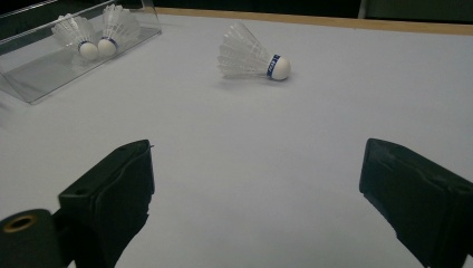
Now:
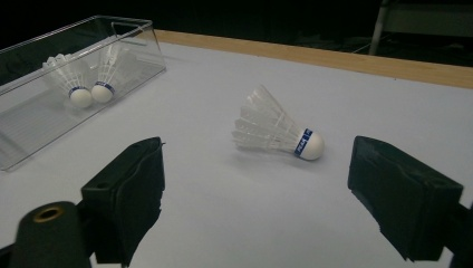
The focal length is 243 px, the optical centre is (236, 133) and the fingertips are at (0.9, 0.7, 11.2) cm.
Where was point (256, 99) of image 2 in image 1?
[235, 30]
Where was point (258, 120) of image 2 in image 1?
[237, 45]
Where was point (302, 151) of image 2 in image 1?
[273, 70]
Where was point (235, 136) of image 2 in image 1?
[220, 61]
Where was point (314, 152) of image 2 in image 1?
[281, 70]
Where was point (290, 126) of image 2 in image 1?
[263, 52]
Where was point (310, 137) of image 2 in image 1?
[278, 60]
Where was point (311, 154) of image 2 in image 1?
[280, 72]
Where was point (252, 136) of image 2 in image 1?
[233, 60]
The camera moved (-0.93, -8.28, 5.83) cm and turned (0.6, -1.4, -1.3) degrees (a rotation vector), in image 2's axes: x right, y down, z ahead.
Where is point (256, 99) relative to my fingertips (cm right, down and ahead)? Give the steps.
Same point in image 1: (235, 30)
Lens distortion: small
With the camera's turn undone = (235, 30) rotated by (-0.6, 1.4, 1.3) degrees = (243, 33)
Shift in y = 33 - 99 = -66 px
Pixels from centre = 33 - 133 = -100 px
Depth = (focal length * move down - pixels from centre * move ahead) / shift = (243 * (-8.28) - (-100) * 5.83) / (-66) = (-2012.04 - (-583)) / (-66) = -1429.04 / (-66) = 21.7 cm
Right of the camera = (x - centre x) * depth / focal length = (256 - 236) * 21.7 / 243 = 1.8 cm
Down from the camera = (y - centre y) * depth / focal length = (99 - 133) * 21.7 / 243 = -3.0 cm
From the fingertips = (right, down, depth) - fingertips = (1.8, -3.0, 21.7) - (0.9, 0.7, 11.2) = (0.9, -3.7, 10.5) cm
Would the fingertips close on that exact spot? no
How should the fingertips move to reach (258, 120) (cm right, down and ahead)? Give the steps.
Same point in image 1: (237, 45)
Lens distortion: small
With the camera's turn undone = (237, 45) rotated by (-0.6, 1.4, 1.3) degrees = (245, 48)
Shift in y = 48 - 120 = -72 px
Pixels from centre = 48 - 133 = -85 px
Depth = (focal length * move down - pixels from centre * move ahead) / shift = (243 * (-8.28) - (-85) * 5.83) / (-72) = (-2012.04 - (-495.55)) / (-72) = -1516.49 / (-72) = 21.1 cm
Right of the camera = (x - centre x) * depth / focal length = (258 - 236) * 21.1 / 243 = 1.9 cm
Down from the camera = (y - centre y) * depth / focal length = (120 - 133) * 21.1 / 243 = -1.1 cm
From the fingertips = (right, down, depth) - fingertips = (1.9, -1.1, 21.1) - (0.9, 0.7, 11.2) = (1.0, -1.8, 9.9) cm
Would the fingertips close on that exact spot? no
